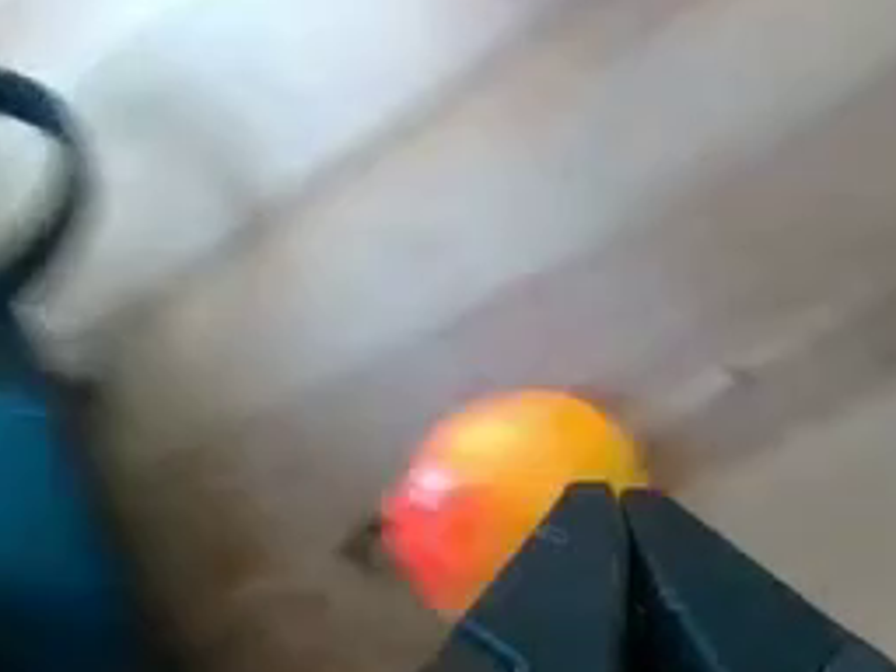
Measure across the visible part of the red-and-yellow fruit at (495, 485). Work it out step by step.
Actual span ≈ 3.4 cm
Edge pixels: (389, 561), (603, 410)
Span in the image = √((603 - 389)² + (561 - 410)²) = 262 px
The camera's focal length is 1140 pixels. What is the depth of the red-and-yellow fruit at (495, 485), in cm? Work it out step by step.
Depth = focal length · actual span / span in the image = 1140 · 3.4 / 262 = 14.8 cm
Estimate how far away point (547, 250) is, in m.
0.16
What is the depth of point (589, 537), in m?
0.09
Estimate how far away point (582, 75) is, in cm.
15.5
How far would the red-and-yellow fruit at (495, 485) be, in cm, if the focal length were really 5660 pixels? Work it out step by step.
Depth = focal length · actual span / span in the image = 5660 · 3.4 / 262 = 73.5 cm
